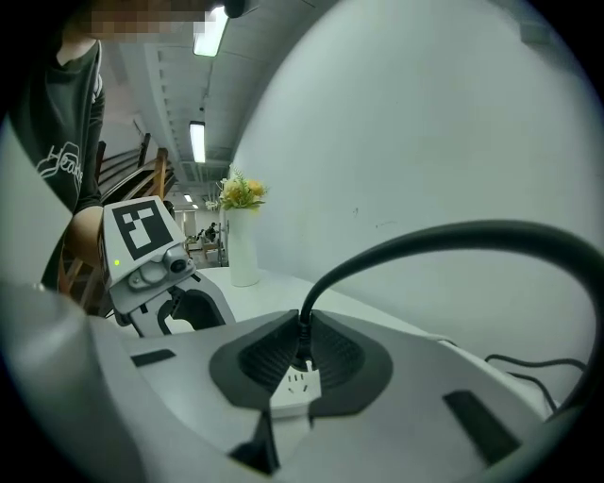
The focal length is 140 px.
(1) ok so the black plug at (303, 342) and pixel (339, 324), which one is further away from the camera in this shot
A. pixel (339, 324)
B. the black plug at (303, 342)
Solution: B
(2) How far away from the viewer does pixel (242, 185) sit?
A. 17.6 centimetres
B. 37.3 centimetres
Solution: B
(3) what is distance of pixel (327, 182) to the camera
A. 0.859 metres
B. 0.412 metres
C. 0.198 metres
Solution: B
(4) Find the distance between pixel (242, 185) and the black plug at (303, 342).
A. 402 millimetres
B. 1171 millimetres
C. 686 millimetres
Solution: A
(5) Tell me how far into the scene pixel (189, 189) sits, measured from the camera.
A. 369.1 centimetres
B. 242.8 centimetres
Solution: A
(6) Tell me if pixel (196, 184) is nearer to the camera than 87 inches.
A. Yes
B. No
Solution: B
